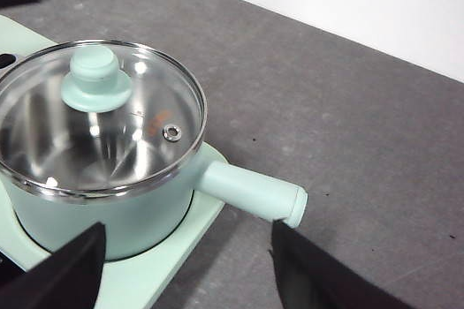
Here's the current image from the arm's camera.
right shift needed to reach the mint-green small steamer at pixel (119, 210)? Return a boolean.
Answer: False
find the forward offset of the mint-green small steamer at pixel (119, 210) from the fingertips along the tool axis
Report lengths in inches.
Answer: Approximately 4.5 inches
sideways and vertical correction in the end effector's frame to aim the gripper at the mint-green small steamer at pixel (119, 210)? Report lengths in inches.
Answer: Left: 1.7 inches and down: 2.4 inches
